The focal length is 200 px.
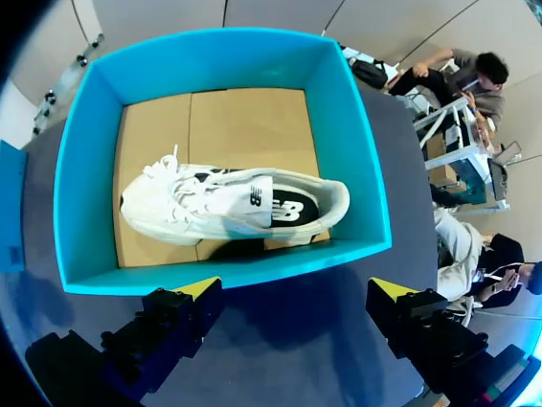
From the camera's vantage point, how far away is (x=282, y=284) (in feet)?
0.97

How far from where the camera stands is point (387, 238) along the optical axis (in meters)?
0.19

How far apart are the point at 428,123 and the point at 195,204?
146.9 cm

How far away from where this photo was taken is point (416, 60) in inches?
46.56

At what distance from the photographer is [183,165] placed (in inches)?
9.83

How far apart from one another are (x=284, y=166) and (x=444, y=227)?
3.450ft

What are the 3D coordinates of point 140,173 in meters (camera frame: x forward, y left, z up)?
(0.274, 0.212, 0.048)

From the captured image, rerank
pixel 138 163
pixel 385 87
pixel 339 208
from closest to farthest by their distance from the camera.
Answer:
pixel 339 208 → pixel 138 163 → pixel 385 87

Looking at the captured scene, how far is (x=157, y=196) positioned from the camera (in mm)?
210

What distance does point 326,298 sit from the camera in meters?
0.31

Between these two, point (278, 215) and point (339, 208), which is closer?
point (339, 208)

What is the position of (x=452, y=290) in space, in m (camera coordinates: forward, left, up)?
(0.678, -0.962, -0.477)

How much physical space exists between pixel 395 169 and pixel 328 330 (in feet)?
1.18

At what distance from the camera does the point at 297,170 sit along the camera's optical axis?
323 mm

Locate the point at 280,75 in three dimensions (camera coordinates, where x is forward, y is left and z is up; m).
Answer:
(0.297, -0.009, 0.221)

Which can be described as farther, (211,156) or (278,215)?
(211,156)

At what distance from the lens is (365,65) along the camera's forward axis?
1.35m

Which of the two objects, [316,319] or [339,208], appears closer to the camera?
[339,208]

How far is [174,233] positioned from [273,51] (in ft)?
0.92

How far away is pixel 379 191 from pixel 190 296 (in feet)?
0.65

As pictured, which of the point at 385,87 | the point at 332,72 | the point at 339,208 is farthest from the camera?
the point at 385,87

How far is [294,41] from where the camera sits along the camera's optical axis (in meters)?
0.22

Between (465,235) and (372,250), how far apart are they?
1.16 meters
